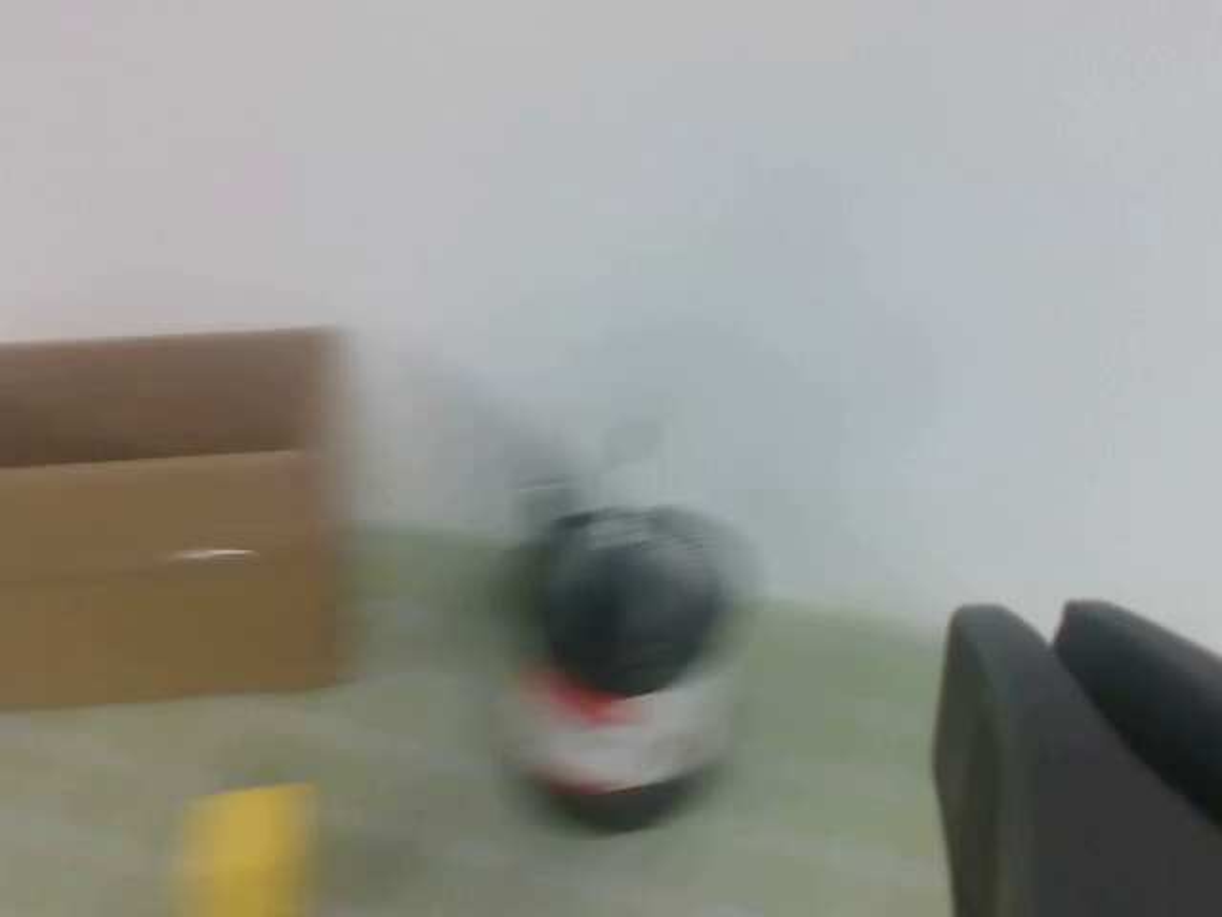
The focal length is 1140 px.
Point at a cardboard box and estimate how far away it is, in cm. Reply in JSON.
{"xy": [167, 514], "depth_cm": 54.0}
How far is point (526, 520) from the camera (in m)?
0.681
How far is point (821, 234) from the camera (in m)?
0.557
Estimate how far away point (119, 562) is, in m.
0.549
